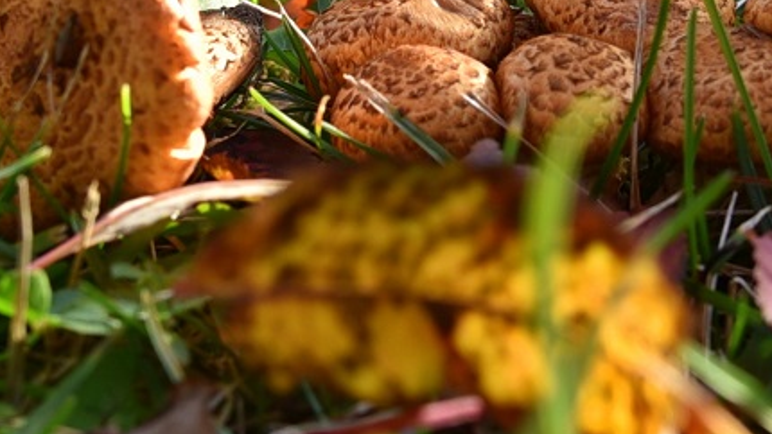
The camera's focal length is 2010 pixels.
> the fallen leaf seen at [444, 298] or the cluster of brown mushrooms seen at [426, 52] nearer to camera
It looks like the fallen leaf is nearer.
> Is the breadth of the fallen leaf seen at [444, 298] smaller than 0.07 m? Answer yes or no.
Yes
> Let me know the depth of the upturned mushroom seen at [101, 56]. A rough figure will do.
I'd estimate 0.36 m.
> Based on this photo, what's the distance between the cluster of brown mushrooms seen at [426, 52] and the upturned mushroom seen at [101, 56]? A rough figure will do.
Around 0.06 m, point to point.
